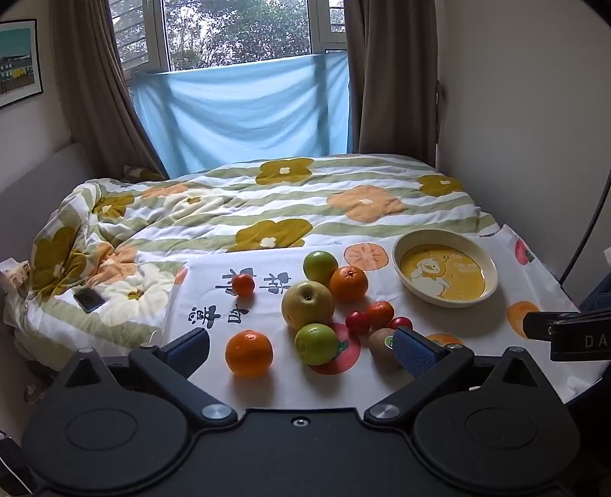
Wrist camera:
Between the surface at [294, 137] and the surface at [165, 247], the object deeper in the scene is the surface at [294, 137].
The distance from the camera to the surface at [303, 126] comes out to 1.60 metres.
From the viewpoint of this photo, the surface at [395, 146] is 1.54 metres away.
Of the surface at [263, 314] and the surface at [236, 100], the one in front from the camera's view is the surface at [263, 314].
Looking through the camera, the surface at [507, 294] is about 0.41 metres away.
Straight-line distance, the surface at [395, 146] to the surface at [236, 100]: 0.99 metres.
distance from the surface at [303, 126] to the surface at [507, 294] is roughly 1.53 metres
